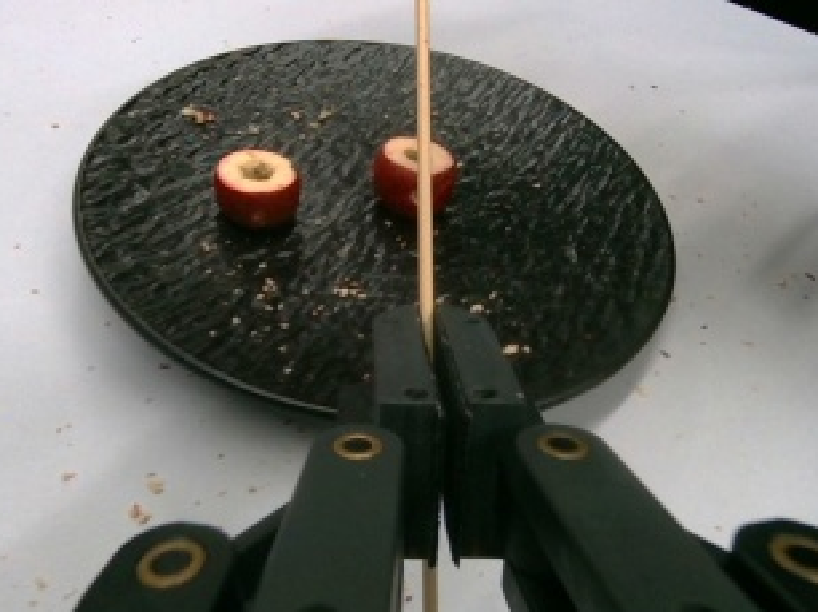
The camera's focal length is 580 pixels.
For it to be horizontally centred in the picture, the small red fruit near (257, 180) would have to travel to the right.
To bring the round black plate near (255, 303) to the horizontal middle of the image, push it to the right.
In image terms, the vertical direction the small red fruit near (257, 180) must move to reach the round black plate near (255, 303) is down.
